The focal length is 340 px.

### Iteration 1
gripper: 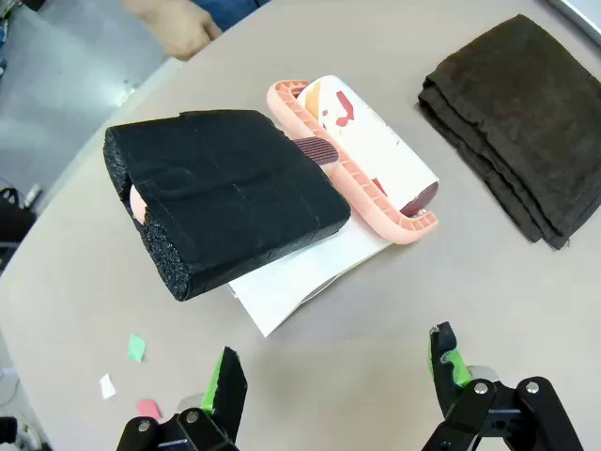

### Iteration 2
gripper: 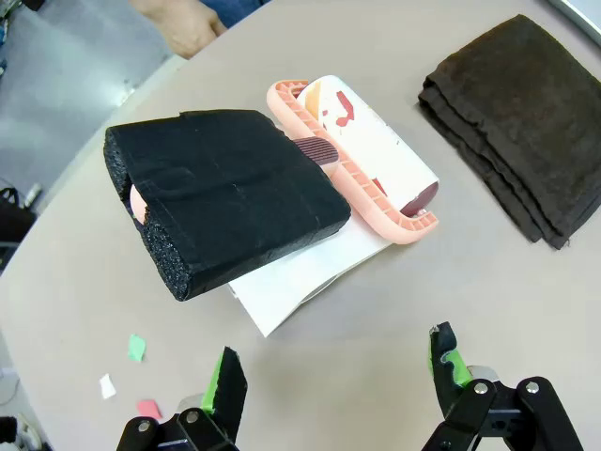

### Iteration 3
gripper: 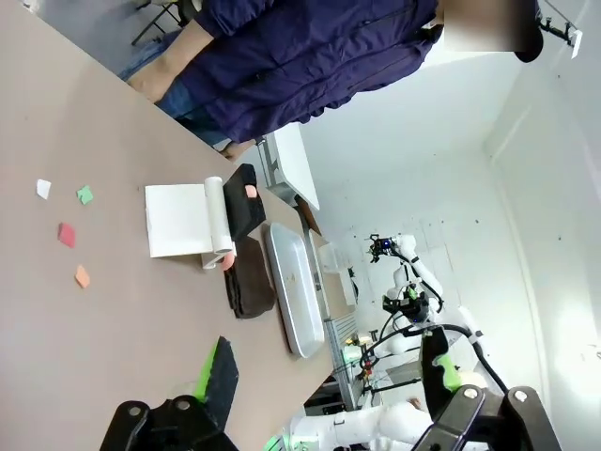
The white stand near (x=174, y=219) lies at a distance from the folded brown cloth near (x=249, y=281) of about 0.269m.
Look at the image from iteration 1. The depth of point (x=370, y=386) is 0.220m.
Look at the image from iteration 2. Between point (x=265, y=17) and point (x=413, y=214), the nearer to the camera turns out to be point (x=413, y=214).
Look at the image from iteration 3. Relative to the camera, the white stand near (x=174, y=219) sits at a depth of 0.442m.
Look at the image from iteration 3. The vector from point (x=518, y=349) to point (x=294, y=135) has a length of 3.551m.
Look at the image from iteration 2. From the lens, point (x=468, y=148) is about 0.234m away.
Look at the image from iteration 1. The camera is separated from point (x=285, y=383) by 0.231m.
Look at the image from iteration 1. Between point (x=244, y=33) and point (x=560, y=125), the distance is 0.303m.
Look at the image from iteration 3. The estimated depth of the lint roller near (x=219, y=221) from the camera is 0.453m.
